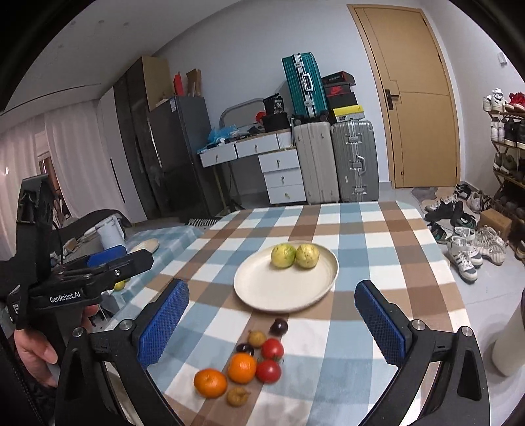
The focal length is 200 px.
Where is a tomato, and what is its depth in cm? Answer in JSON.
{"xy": [268, 372], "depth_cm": 20.2}
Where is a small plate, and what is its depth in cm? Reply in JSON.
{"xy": [150, 244], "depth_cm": 99.5}
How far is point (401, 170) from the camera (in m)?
2.153
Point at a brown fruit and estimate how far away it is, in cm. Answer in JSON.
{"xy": [238, 395], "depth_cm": 17.6}
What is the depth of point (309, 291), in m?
0.348
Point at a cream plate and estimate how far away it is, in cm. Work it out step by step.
Location: (266, 287)
Endpoints: (233, 281), (337, 276)
Apparent size = √((337 - 233)² + (281 - 276)²) = 104 px
Real size ≈ 20.1 cm
Depth = focal length × real size / apparent size = 200 × 20.1 / 104 = 38.7 cm
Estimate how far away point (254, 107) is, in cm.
218.1
